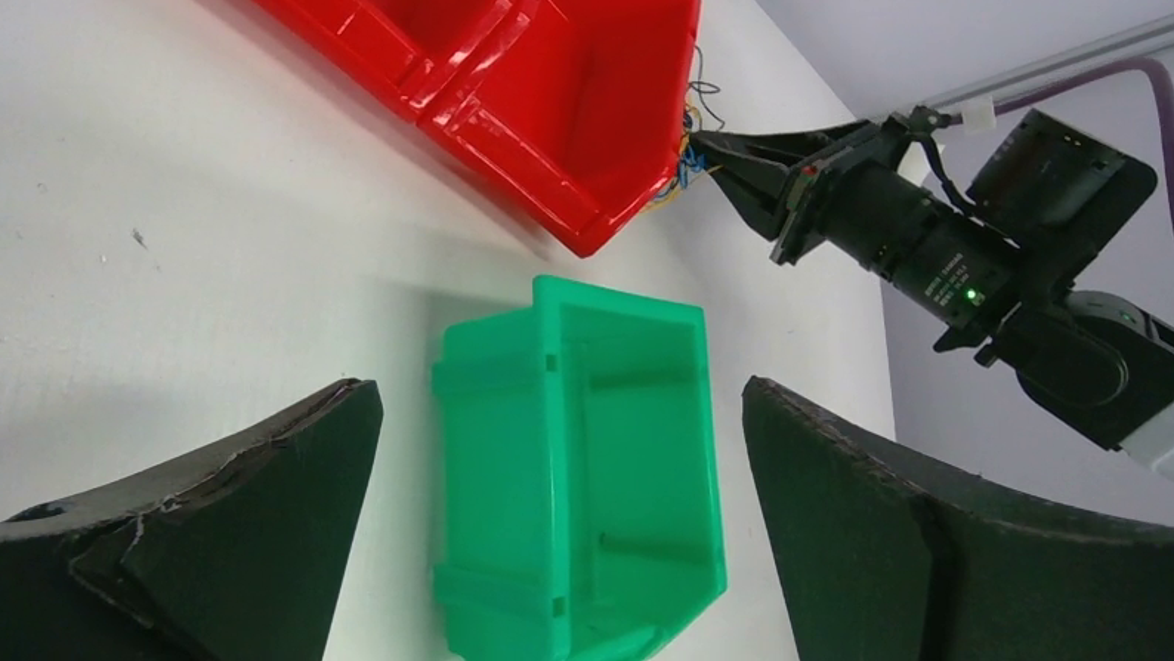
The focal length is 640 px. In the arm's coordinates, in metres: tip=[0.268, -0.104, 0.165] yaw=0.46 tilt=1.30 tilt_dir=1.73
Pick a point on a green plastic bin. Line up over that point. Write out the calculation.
Green plastic bin: pixel (544, 476)
Going straight down, the gripper lands at: (286, 435)
Error right in the picture ≈ 0.068 m
Error up in the picture ≈ -0.015 m
Picture right, in the arm's axes = (cos(yaw), sin(yaw)) = (cos(0.46), sin(0.46)) = (0.896, 0.444)
Picture up, in the arm's axes = (-sin(yaw), cos(yaw)) = (-0.444, 0.896)
Move = error right × picture right + error up × picture up = 0.068 × (0.896, 0.444) + (-0.015) × (-0.444, 0.896) = (0.068, 0.017) m
Target = tip + move = (0.268, -0.104) + (0.068, 0.017) = (0.336, -0.087) m
Distance to move = √(0.068² + 0.017²) = 0.070 m
Lined up already (within 0.02 m)? 0.070 ≥ 0.02, so no
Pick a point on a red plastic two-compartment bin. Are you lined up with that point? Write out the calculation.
Red plastic two-compartment bin: pixel (553, 82)
Going straight down, the gripper lands at: (286, 435)
Error right in the picture ≈ 0.134 m
Error up in the picture ≈ 0.226 m
Picture right, in the arm's axes = (cos(yaw), sin(yaw)) = (cos(0.46), sin(0.46)) = (0.896, 0.444)
Picture up, in the arm's axes = (-sin(yaw), cos(yaw)) = (-0.444, 0.896)
Move = error right × picture right + error up × picture up = 0.134 × (0.896, 0.444) + 0.226 × (-0.444, 0.896) = (0.020, 0.262) m
Target = tip + move = (0.268, -0.104) + (0.020, 0.262) = (0.288, 0.158) m
Distance to move = √(0.020² + 0.262²) = 0.263 m
Lined up (within 0.02 m)? 0.263 ≥ 0.02, so no
